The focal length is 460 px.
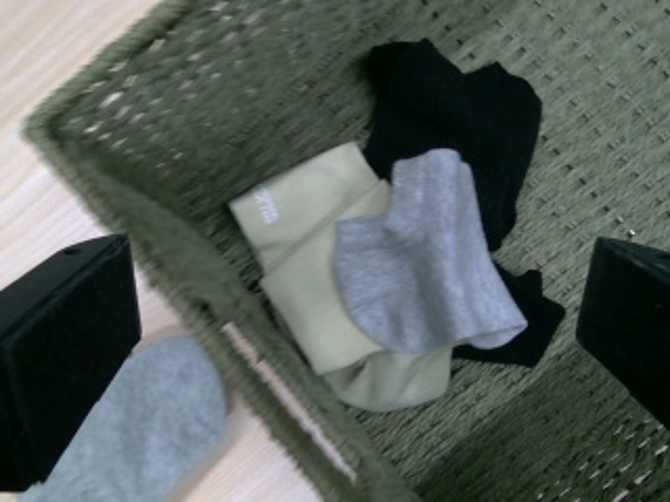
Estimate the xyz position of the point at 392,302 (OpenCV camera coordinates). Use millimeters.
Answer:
(27, 24, 211)

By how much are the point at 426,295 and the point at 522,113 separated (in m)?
0.118

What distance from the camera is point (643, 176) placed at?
0.255 m

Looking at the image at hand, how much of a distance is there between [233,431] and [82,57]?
0.243 metres

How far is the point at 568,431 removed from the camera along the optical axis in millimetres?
248

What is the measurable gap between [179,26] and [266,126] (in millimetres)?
105

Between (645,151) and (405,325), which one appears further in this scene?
(645,151)

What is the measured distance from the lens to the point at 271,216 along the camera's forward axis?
0.788 feet

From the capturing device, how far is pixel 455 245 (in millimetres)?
184

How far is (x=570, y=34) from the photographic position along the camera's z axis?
25.9cm

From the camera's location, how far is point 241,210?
0.238m

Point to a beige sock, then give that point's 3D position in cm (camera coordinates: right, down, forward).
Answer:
(323, 260), at (-0.6, 0.5, 22.0)

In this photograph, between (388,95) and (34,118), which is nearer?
(34,118)

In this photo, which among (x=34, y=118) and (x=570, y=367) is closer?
(x=34, y=118)

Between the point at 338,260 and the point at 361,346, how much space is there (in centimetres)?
4.2

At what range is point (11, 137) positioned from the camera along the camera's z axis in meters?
0.272

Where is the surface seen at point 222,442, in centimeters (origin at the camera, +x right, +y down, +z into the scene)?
(-6.5, 11.1, 26.1)

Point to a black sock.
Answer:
(453, 116)

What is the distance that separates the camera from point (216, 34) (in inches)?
6.90

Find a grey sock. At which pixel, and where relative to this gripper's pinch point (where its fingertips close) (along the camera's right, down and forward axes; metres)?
[417, 272], offset (0.028, 0.007, 0.086)
